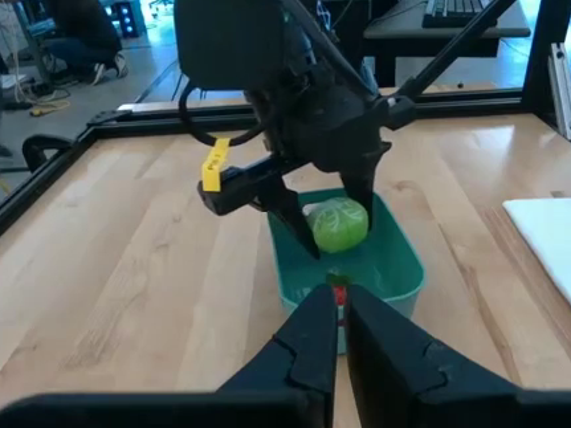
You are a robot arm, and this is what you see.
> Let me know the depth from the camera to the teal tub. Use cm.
37.4 cm
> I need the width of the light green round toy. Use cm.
4.6 cm
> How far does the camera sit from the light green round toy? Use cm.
33.0 cm
